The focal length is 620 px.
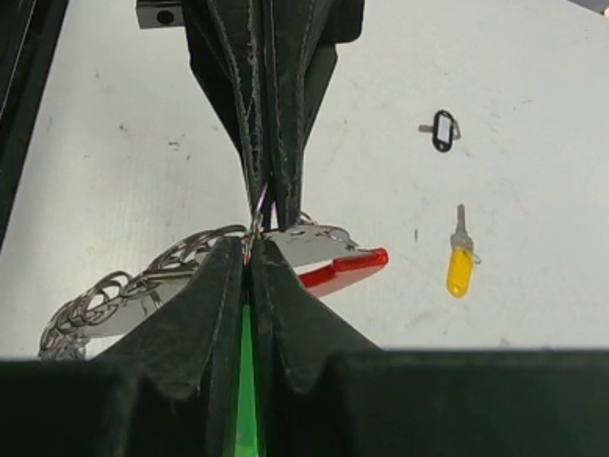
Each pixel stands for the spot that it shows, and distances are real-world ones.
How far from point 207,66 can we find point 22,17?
1.156 feet

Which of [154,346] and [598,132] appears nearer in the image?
[154,346]

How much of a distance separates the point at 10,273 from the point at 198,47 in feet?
0.93

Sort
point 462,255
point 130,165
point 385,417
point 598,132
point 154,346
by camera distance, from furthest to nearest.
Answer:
point 598,132, point 462,255, point 130,165, point 154,346, point 385,417

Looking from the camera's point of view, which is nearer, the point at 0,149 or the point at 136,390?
the point at 136,390

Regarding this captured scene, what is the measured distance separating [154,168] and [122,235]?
6.2 centimetres

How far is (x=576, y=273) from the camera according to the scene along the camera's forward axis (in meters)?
0.67

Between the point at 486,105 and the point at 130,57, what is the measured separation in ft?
1.29

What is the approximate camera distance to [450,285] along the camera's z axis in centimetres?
58.1

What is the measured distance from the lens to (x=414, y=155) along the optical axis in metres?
0.61

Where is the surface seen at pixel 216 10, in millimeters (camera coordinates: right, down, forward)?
(-22, -55, 151)

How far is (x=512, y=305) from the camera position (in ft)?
2.00

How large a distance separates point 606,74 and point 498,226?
1.089 ft

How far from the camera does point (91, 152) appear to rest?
0.46 meters

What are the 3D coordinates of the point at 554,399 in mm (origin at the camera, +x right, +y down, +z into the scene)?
(13, 9, 34)

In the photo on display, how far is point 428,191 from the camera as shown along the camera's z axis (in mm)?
606

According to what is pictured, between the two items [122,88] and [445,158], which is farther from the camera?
[445,158]

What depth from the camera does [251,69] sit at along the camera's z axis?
0.506 ft

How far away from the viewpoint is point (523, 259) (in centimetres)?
63.6

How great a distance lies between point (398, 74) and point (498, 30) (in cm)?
18.7

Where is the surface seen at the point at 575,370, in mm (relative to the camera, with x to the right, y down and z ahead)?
(14, 8, 35)

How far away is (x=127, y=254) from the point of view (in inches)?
17.74

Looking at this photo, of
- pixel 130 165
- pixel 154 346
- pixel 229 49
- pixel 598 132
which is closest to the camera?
pixel 154 346
